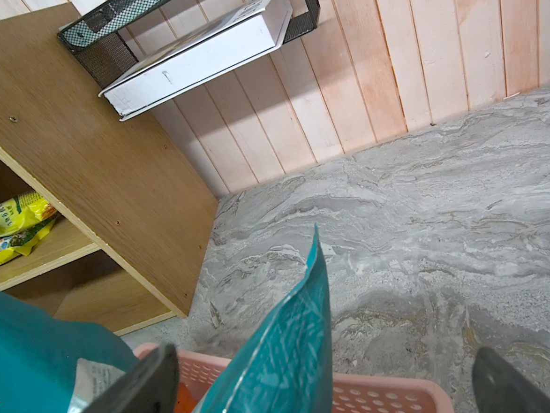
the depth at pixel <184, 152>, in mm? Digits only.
701
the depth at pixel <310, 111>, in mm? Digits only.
596
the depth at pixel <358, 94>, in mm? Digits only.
558
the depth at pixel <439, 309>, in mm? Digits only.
330
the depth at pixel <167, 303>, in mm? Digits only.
506
